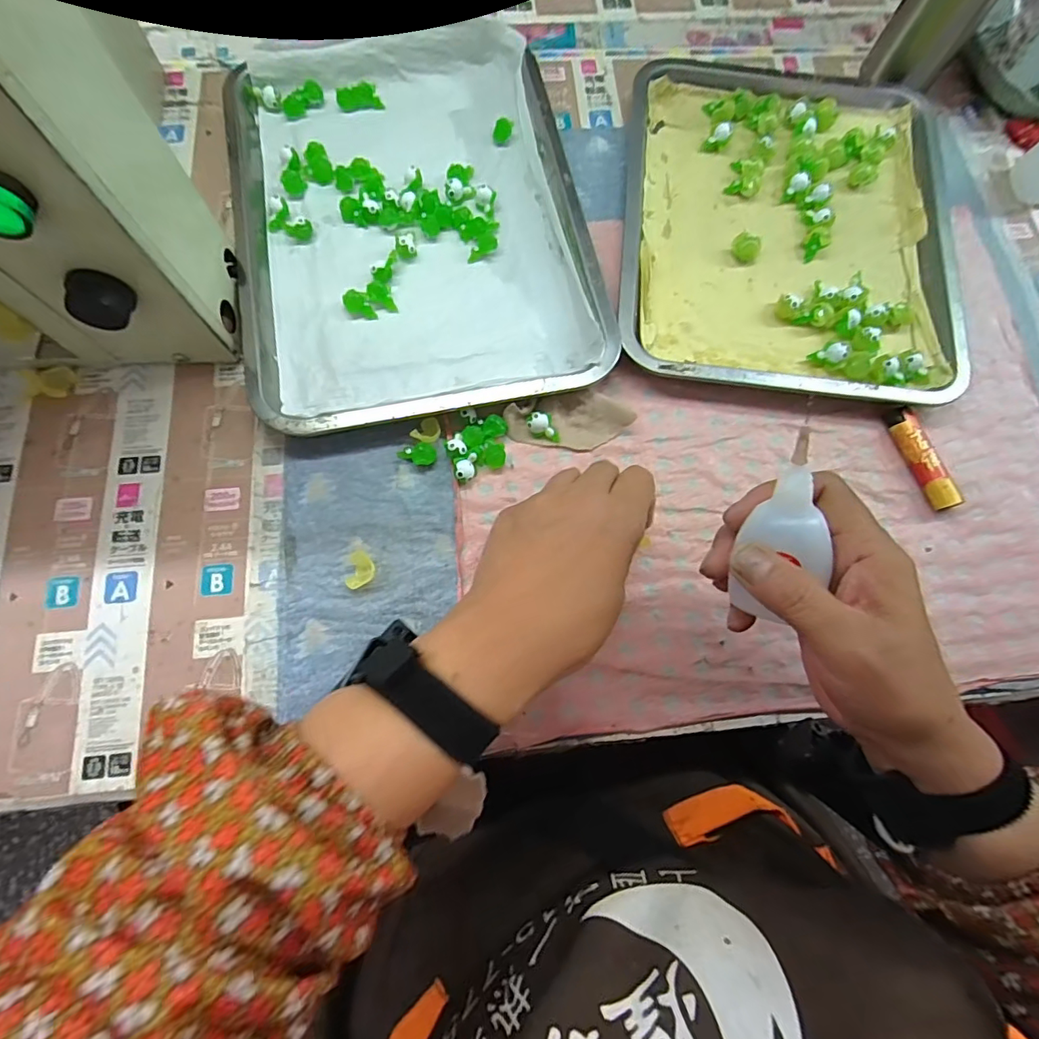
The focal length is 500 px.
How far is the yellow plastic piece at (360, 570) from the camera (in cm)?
33.1
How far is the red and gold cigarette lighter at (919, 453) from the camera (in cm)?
36.2
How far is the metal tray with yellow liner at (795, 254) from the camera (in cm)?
40.6
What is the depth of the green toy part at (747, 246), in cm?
40.4
